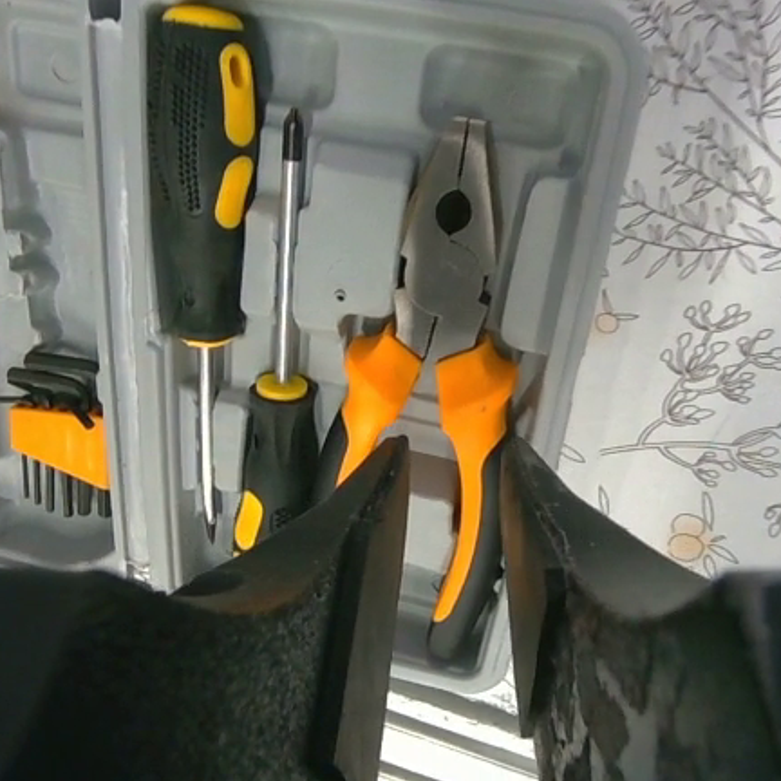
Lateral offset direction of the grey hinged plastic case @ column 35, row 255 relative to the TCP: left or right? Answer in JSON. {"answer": "left"}
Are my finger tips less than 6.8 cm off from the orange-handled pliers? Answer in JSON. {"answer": true}
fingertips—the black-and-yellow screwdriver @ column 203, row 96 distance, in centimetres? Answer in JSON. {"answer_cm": 9.9}
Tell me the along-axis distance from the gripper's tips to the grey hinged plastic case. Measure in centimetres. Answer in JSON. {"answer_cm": 7.5}
